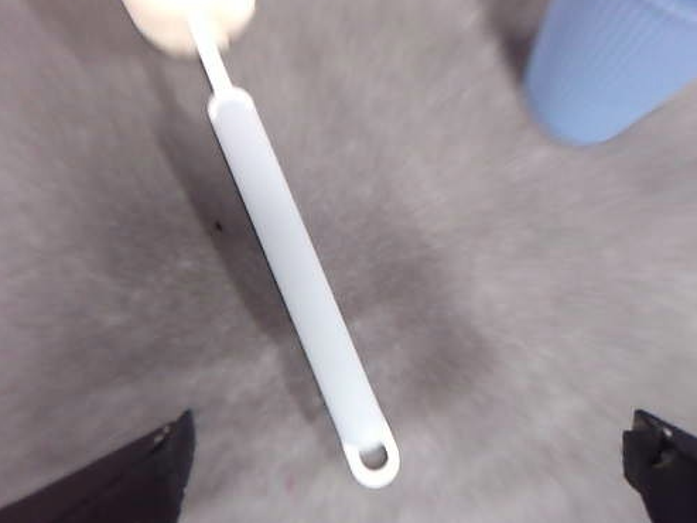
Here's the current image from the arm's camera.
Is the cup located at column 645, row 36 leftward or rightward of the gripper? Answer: right
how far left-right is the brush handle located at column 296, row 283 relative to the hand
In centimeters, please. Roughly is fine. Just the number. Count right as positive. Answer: -5
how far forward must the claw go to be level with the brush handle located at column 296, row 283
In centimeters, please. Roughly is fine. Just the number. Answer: 12
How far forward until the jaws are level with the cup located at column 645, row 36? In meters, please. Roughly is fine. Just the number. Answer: 0.14
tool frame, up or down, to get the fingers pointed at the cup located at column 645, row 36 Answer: up
